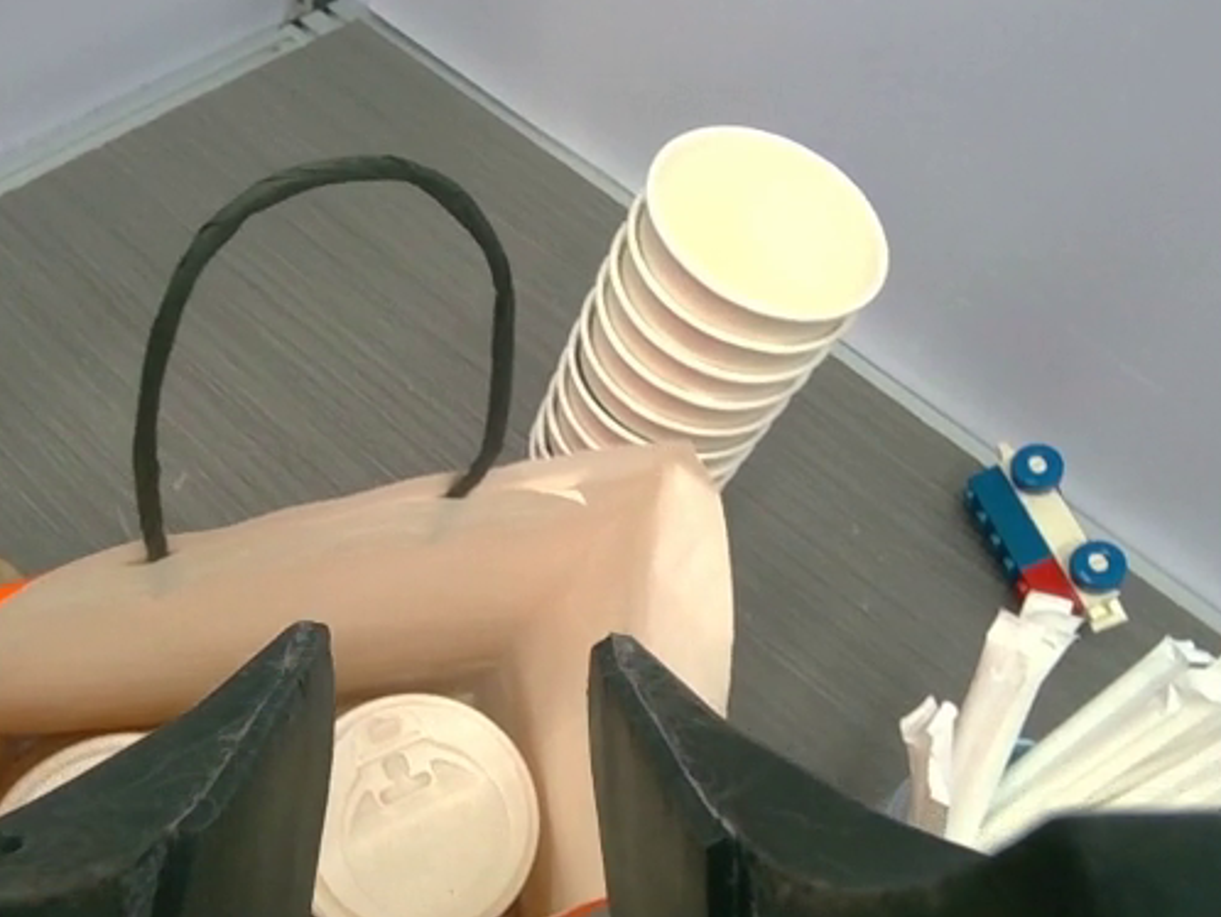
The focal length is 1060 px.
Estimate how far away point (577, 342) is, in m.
0.426
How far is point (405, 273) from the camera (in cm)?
67.9
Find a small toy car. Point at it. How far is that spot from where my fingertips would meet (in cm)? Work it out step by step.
Where the fingertips would meet: pixel (458, 657), depth ≈ 14.9 cm
Small toy car: pixel (1067, 565), depth ≈ 57.7 cm
Forward = object depth - fingertip depth = 57.7 - 14.9 = 42.8 cm
Right of the fingertips ≈ 32.5 cm
Down from the fingertips ≈ 0.2 cm
Distance = sqrt(forward^2 + right^2 + down^2) = sqrt(42.8^2 + 32.5^2 + 0.2^2) = 53.7 cm
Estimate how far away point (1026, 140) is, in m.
0.561
